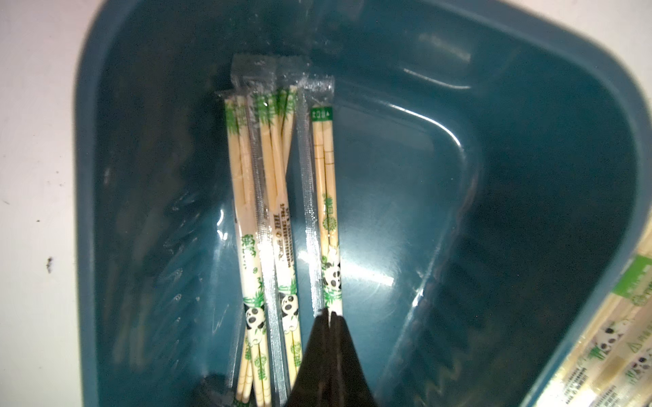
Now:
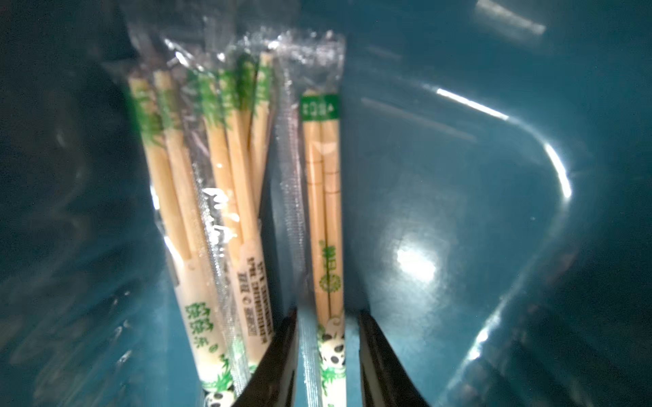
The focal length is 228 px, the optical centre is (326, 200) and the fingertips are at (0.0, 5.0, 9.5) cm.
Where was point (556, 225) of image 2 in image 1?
[464, 181]
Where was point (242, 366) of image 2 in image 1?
[273, 285]
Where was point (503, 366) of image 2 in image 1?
[443, 279]
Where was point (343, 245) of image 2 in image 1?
[336, 198]
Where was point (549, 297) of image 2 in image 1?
[464, 227]
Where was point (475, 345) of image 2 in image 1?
[426, 269]
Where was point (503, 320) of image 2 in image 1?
[442, 249]
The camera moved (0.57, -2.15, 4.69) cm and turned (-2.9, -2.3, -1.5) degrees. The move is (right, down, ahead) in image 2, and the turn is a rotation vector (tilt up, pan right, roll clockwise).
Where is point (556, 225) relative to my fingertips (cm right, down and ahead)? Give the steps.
In image 1: (464, 181)
Lens distortion: small
Without the rotation = (464, 181) rotated by (2.9, 2.3, 1.5) degrees = (478, 173)
Disparity in x = 478 - 556 = -78 px
Pixels from centre = 478 - 326 = 152 px
Depth = (focal length * move right - pixels from centre * move ahead) / disparity = (228 * 0.57 - 152 * 4.69) / (-78) = (129.96 - 712.88) / (-78) = -582.92 / (-78) = 7.5 cm
Right of the camera = (x - centre x) * depth / focal length = (556 - 326) * 7.5 / 228 = 7.6 cm
Down from the camera = (y - centre y) * depth / focal length = (225 - 200) * 7.5 / 228 = 0.8 cm
Offset = (right, down, depth) - fingertips = (7.6, 0.8, 7.5) - (0.0, 5.0, 9.5) = (7.6, -4.2, -2.0) cm
Between the fingers? no
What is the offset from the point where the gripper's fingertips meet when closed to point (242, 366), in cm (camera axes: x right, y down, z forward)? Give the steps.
In image 1: (273, 285)
Lens distortion: small
Without the rotation = (273, 285) rotated by (2.9, 2.3, 1.5) degrees = (281, 270)
Disparity in y = 270 - 366 = -96 px
Pixels from centre = 270 - 200 = 70 px
Depth = (focal length * move down - pixels from centre * move ahead) / disparity = (228 * (-2.15) - 70 * 4.69) / (-96) = (-490.2 - 328.3) / (-96) = -818.5 / (-96) = 8.5 cm
Right of the camera ≈ -3.1 cm
Down from the camera ≈ 5.8 cm
Offset = (right, down, depth) - fingertips = (-3.1, 5.8, 8.5) - (0.0, 5.0, 9.5) = (-3.1, 0.8, -1.0) cm
Between the fingers? maybe
